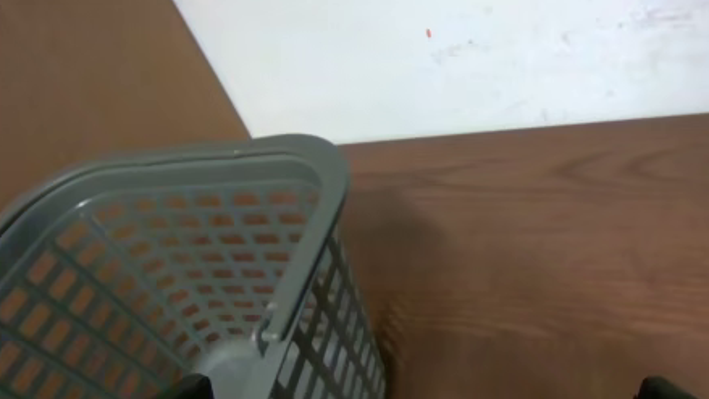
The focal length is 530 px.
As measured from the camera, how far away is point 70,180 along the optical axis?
472 millimetres

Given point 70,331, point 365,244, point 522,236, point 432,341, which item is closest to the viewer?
point 70,331

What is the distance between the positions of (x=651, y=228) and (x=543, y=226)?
122mm

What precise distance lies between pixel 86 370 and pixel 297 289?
0.977 ft

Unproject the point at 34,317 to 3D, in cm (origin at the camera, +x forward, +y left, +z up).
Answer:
(44.9, 25.5, -9.5)

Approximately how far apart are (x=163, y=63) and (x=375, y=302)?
0.437 meters

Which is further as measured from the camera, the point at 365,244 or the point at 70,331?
the point at 365,244

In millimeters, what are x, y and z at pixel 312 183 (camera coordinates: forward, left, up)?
(386, 29, 11)

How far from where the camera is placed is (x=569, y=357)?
488 millimetres

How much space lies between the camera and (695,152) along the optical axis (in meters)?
0.618

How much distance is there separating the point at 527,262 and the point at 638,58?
310 millimetres

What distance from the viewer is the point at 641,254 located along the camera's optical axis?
543mm

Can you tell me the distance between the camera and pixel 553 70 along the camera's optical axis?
27.15 inches

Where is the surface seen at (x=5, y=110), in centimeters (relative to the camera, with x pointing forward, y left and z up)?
(55.9, 33.9, 8.6)

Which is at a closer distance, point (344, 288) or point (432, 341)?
point (344, 288)

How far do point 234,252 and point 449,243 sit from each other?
275 mm

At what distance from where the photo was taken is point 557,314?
1.730 feet

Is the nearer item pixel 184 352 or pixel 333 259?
pixel 333 259

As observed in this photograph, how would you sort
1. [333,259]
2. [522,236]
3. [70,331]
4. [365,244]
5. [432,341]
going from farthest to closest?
[365,244]
[522,236]
[432,341]
[70,331]
[333,259]

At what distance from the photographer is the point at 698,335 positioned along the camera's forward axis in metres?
0.458

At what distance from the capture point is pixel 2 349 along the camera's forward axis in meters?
0.426

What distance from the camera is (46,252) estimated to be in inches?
18.20

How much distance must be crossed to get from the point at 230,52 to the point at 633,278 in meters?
0.643
